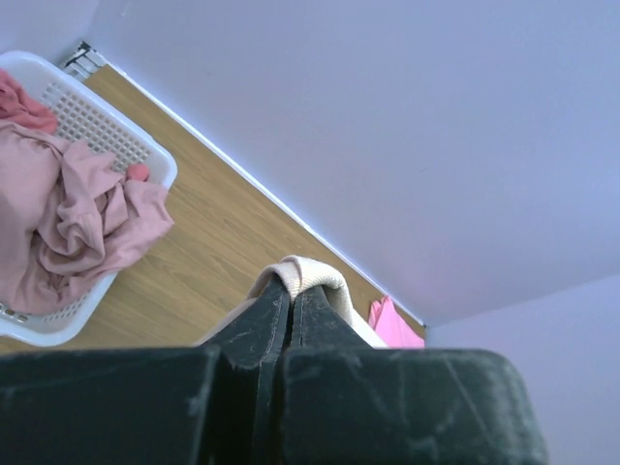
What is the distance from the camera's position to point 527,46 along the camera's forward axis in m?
0.587

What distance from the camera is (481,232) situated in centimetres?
89.1

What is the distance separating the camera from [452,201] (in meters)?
0.843

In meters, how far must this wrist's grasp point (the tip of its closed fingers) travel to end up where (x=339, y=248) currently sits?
0.891

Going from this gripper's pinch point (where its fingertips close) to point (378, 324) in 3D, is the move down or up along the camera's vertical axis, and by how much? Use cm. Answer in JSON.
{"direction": "down", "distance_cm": 20.7}

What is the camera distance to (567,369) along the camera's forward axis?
0.884 metres

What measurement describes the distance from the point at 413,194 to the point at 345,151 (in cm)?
18.4

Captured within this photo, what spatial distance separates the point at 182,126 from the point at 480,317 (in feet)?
3.179

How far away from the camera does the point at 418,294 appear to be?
1.123 metres

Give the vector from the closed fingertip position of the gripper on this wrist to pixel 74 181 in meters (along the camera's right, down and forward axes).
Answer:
(-0.289, -0.086, 0.314)

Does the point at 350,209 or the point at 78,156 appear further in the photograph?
the point at 350,209

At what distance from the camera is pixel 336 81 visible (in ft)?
2.279

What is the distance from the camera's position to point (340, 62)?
2.185 feet

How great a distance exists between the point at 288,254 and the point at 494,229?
484mm

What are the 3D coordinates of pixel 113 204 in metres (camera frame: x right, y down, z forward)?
(-0.282, -0.047, 0.534)

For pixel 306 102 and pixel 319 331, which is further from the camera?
pixel 306 102

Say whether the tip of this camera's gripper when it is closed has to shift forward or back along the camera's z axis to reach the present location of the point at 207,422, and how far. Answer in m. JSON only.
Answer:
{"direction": "back", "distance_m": 0.112}

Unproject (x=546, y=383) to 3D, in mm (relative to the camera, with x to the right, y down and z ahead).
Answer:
(561, 348, 898)

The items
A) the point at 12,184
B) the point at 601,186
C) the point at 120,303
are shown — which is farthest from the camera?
the point at 601,186

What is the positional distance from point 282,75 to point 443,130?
32.2 centimetres

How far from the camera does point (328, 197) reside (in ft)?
2.974

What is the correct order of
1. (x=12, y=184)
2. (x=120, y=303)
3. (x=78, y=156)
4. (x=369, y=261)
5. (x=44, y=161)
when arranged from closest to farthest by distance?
(x=12, y=184), (x=44, y=161), (x=78, y=156), (x=120, y=303), (x=369, y=261)

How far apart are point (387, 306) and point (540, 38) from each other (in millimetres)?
689

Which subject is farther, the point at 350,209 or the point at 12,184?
the point at 350,209

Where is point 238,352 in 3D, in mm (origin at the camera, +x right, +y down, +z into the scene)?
(-14, 22, 74)

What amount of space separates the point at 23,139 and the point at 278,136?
452 millimetres

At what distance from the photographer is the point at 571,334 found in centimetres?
92.1
